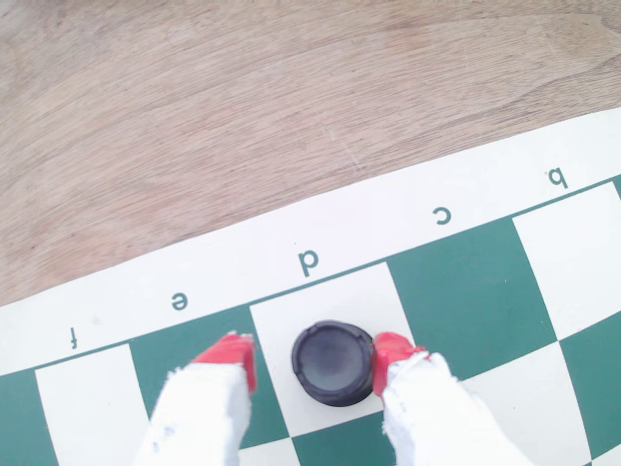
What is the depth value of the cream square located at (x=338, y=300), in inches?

That's 5.4 inches.

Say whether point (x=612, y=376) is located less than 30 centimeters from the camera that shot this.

Yep.

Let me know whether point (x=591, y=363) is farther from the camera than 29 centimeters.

Nope.

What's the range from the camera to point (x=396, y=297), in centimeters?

I'd say 13.6 centimeters.

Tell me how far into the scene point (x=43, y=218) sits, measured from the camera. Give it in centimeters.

Somewhere near 15.7 centimeters.

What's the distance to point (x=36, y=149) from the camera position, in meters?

About 0.166 meters from the camera.

